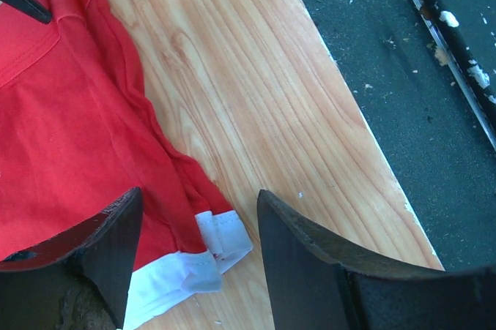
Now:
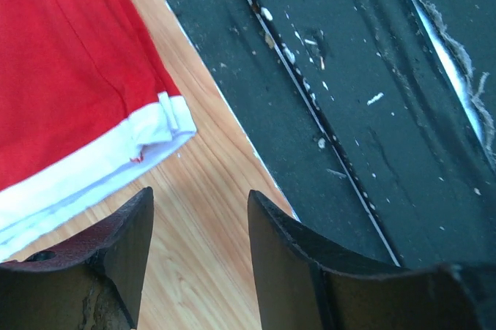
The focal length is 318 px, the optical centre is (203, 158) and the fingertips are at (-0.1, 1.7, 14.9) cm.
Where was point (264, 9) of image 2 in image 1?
[446, 12]
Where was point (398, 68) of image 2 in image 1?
out of view
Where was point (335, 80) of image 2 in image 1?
out of view
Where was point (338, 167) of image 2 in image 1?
out of view
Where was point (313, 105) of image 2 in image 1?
out of view
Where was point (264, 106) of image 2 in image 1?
[422, 142]
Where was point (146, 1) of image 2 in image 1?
[280, 7]
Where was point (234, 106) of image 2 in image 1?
[379, 139]
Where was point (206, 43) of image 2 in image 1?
[348, 59]
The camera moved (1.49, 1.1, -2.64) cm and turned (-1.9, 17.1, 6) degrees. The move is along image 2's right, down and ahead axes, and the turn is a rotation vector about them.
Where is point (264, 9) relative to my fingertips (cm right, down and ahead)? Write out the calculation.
Same point in image 1: (446, 12)
Lens distortion: small
With the camera's turn undone = (446, 12) rotated by (1.9, -17.1, -6) degrees = (309, 5)
Parallax in x = 309 - 264 = 45 px
Pixels from centre = 309 - 203 = 106 px
Depth = (focal length * move right - pixels from centre * move ahead) / parallax = (318 * 1.49 - 106 * (-2.64)) / 45 = (473.82 - (-279.84)) / 45 = 753.66 / 45 = 16.7 cm
Right of the camera = (x - centre x) * depth / focal length = (264 - 203) * 16.7 / 318 = 3.2 cm
Down from the camera = (y - centre y) * depth / focal length = (9 - 158) * 16.7 / 318 = -7.8 cm
From the fingertips = (right, down, depth) - fingertips = (3.2, -7.8, 16.7) - (-0.1, 1.7, 14.9) = (3.3, -9.5, 1.8) cm
Would the fingertips close on that exact spot? no
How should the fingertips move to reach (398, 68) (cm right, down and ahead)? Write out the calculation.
Same point in image 1: out of view, so can't triangulate
Depth by eye: about 15.9 cm
Right of the camera: about 9.9 cm
Down from the camera: about -4.6 cm
From the fingertips = (right, down, depth) - fingertips = (9.9, -4.6, 15.9) - (-0.1, 1.7, 14.9) = (10.0, -6.3, 1.0) cm
Would the fingertips close on that exact spot? no
